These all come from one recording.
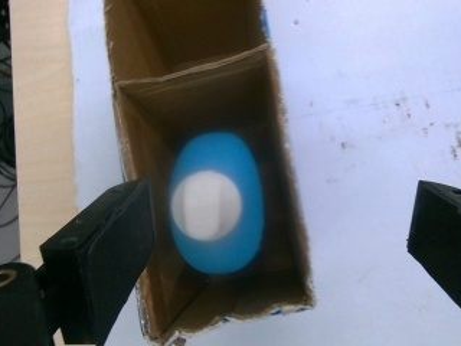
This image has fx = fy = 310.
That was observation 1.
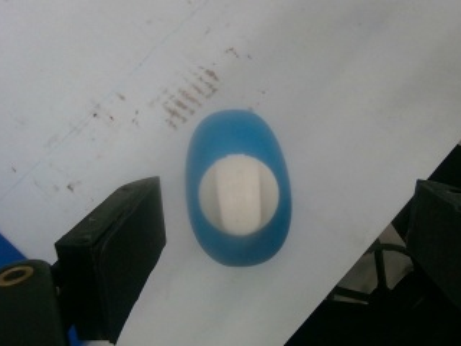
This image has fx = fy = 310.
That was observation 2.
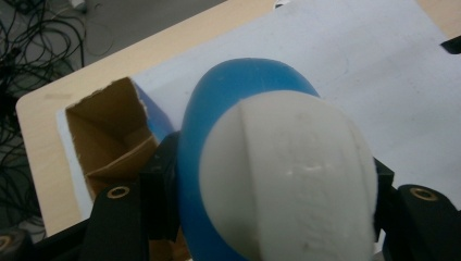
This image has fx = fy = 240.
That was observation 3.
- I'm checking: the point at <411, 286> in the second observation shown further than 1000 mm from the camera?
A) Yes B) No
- B) No
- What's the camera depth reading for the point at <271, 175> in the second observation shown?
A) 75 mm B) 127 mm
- B) 127 mm
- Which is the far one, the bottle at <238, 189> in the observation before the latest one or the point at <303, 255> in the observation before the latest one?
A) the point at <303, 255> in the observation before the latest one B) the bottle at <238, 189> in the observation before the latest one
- A) the point at <303, 255> in the observation before the latest one
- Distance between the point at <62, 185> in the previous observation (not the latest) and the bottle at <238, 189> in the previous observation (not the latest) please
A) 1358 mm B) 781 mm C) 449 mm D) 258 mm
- D) 258 mm
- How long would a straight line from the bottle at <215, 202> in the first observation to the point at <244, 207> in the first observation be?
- 20 mm
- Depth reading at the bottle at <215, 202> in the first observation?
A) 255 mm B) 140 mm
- B) 140 mm
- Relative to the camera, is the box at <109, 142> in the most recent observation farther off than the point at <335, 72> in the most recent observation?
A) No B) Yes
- A) No
